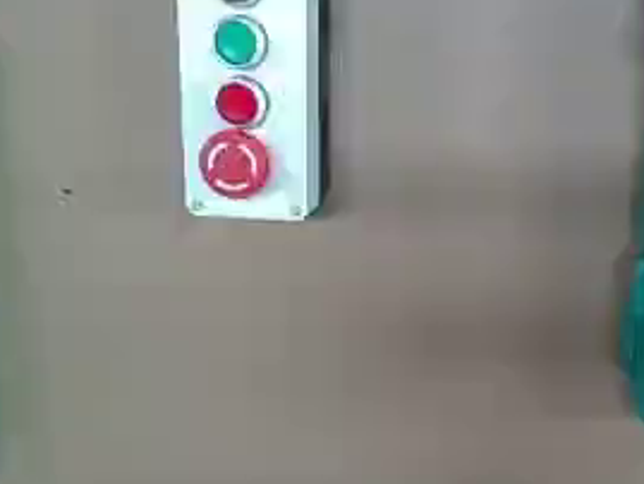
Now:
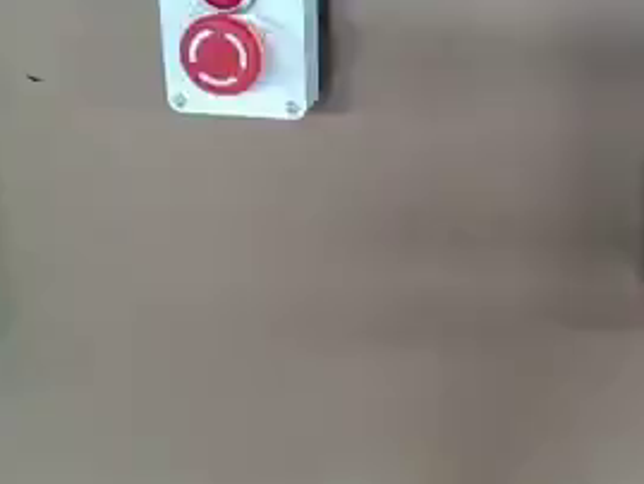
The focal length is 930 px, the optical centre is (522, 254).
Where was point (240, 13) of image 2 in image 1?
[253, 128]
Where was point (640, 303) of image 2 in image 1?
[612, 388]
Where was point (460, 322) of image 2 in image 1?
[447, 409]
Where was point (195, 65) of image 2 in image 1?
[211, 173]
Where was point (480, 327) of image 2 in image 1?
[465, 413]
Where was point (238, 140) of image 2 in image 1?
[246, 243]
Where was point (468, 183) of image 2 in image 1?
[452, 279]
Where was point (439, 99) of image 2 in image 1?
[426, 204]
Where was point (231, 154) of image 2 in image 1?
[239, 256]
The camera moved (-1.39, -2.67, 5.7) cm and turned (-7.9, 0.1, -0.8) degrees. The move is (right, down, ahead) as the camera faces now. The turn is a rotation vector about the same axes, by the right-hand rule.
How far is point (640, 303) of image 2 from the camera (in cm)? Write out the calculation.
In image 1: (612, 388)
Lens distortion: small
Without the rotation = (612, 388) rotated by (7.9, -0.1, 0.8) degrees = (608, 260)
Disparity in y = 260 - 303 = -43 px
Pixels from centre = 260 - 254 = 6 px
Depth = (focal length · move down - pixels from centre · move ahead) / disparity = (930 · (-2.67) - 6 · 5.7) / (-43) = (-2483.1 - 34.2) / (-43) = -2517.3 / (-43) = 58.5 cm
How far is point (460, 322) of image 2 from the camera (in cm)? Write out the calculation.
In image 1: (447, 409)
Lens distortion: small
Without the rotation = (447, 409) rotated by (7.9, -0.1, 0.8) degrees = (445, 278)
Disparity in y = 278 - 322 = -44 px
Pixels from centre = 278 - 254 = 24 px
Depth = (focal length · move down - pixels from centre · move ahead) / disparity = (930 · (-2.67) - 24 · 5.7) / (-44) = (-2483.1 - 136.8) / (-44) = -2619.9 / (-44) = 59.5 cm
